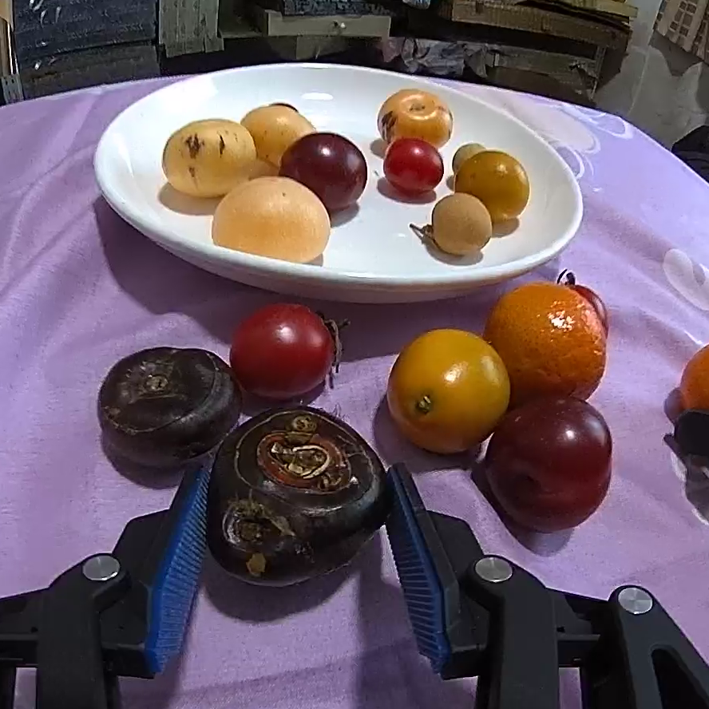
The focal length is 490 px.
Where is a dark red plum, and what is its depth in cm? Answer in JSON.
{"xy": [549, 462], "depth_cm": 11.6}
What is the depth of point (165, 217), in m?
0.22
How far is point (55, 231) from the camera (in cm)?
22.3
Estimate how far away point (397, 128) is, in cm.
26.4
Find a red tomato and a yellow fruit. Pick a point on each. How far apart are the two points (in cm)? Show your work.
Red tomato: pixel (283, 350), depth ≈ 15.2 cm
Yellow fruit: pixel (447, 390), depth ≈ 13.2 cm
Offset across the image ≈ 4.7 cm
Depth offset = 15.2 − 13.2 = 2.0 cm
Total distance = √(offset across the image² + depth offset²) = √(4.7² + 2.0²) = 5.1 cm
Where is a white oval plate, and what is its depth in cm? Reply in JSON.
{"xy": [457, 279], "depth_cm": 16.1}
